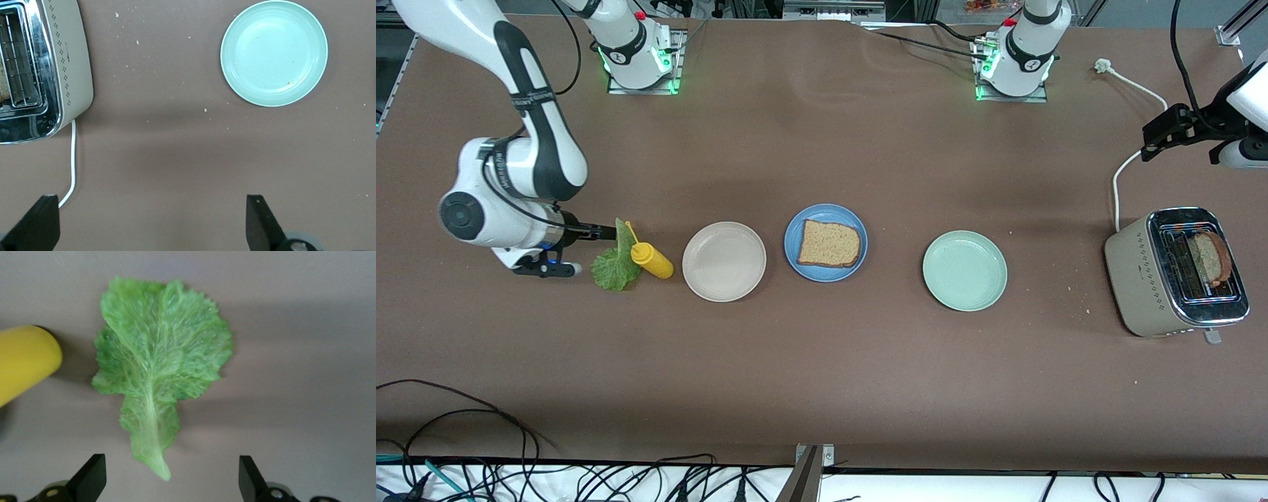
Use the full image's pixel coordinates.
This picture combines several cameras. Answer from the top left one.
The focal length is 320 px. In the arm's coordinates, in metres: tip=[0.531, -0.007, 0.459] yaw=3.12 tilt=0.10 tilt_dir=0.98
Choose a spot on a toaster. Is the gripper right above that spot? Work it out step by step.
Toaster: pixel (66, 66)
Spot straight below the gripper: (182, 71)
Gap right in the image ~ -0.175 m
Gap up in the image ~ 0.031 m
Image right, in the arm's axes = (cos(yaw), sin(yaw)) = (cos(3.12), sin(3.12)) = (-1.000, 0.022)
Image up, in the arm's axes = (-sin(yaw), cos(yaw)) = (-0.022, -1.000)
Move = gap right * image right + gap up * image up = -0.175 * (-1.000, 0.022) + 0.031 * (-0.022, -1.000) = (0.174, -0.035) m
Goal = tip + move = (0.531, -0.007) + (0.174, -0.035) = (0.705, -0.042) m
Distance to move = sqrt(0.174**2 + (-0.035)**2) = 0.177 m
Lined up (within 0.02 m)? 0.177 >= 0.02, so no
